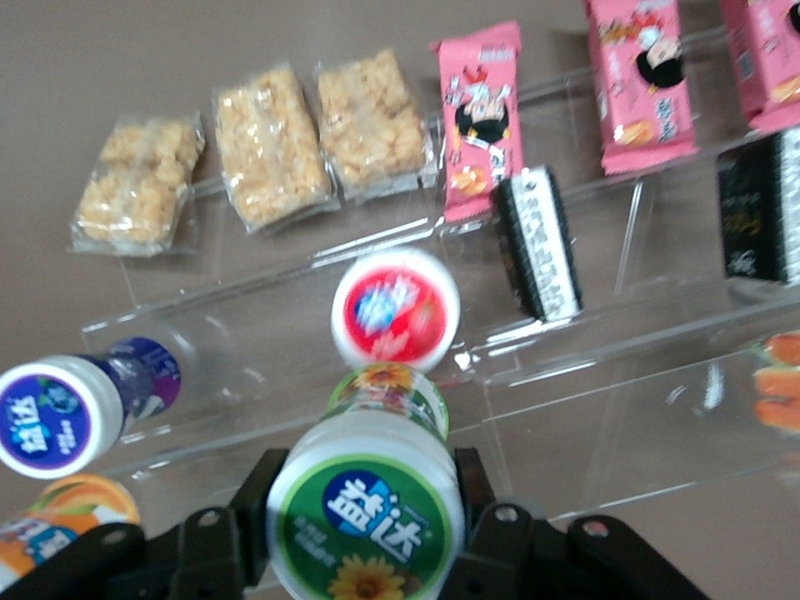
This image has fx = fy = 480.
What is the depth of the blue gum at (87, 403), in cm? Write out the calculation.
Actual size: about 4.8 cm
Opposite edges: (76, 355), (99, 455)
Size in pixels = sqrt((99 - 76)^2 + (455 - 355)^2) = 103 px
Depth = focal length * actual size / size in pixels = 480 * 4.8 / 103 = 22.4 cm
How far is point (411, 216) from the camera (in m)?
0.37
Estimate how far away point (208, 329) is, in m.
0.38
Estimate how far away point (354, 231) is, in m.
0.37
